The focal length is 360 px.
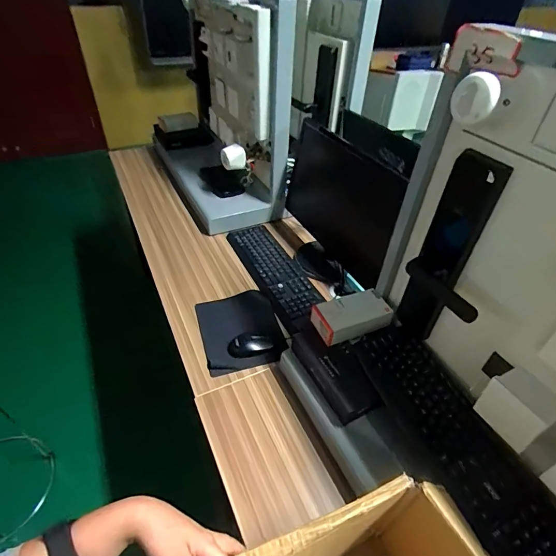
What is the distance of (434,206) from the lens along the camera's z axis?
63.1 centimetres

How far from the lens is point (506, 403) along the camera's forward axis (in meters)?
0.564

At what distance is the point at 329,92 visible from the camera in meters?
1.257

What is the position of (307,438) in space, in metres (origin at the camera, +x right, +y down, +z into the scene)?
(0.063, 0.349, 0.785)

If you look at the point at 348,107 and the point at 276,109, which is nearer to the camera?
the point at 276,109

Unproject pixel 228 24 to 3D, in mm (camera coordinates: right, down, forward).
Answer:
(-170, -861, 1230)

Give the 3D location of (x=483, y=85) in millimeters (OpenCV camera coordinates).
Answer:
(255, -239, 449)

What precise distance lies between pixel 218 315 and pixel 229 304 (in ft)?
0.168

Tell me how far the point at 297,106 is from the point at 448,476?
1201mm

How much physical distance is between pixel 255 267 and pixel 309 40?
0.879m

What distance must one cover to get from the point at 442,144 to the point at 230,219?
0.800 meters

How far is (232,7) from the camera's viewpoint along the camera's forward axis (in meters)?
1.096

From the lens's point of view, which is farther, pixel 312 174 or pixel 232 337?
pixel 312 174

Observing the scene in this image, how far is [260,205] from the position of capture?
130.4 centimetres

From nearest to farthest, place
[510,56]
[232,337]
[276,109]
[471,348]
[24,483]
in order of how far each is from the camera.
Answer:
1. [510,56]
2. [471,348]
3. [232,337]
4. [276,109]
5. [24,483]

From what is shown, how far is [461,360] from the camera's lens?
693 millimetres

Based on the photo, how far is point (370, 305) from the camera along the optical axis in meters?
0.787

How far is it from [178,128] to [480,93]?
4.956ft

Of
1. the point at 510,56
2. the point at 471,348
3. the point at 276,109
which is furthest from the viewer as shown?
the point at 276,109

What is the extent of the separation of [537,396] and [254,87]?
3.785ft

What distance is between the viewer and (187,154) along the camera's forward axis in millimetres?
1630

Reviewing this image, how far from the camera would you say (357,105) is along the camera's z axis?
1.233 metres
